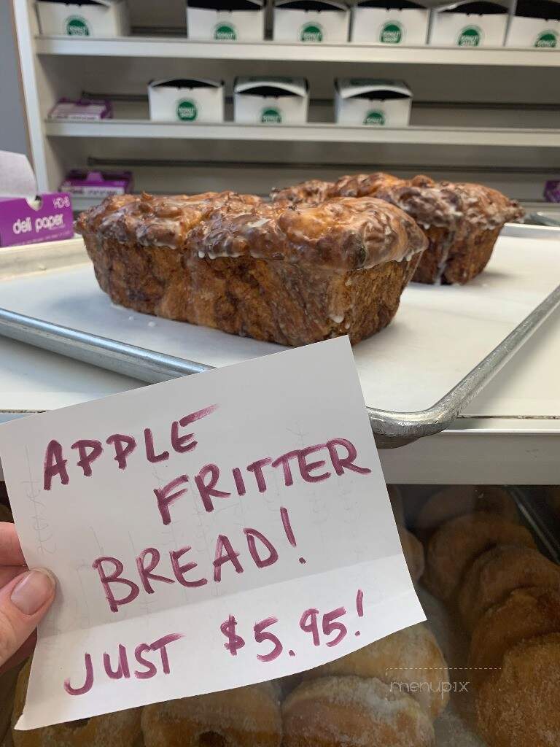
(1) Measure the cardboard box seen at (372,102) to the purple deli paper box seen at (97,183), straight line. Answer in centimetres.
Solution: 83.0 cm
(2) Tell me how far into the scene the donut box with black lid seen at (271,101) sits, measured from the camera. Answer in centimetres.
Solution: 211.0 cm
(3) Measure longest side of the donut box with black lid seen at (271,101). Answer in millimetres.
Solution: 212 mm
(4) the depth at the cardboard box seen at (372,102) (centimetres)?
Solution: 211.7 cm
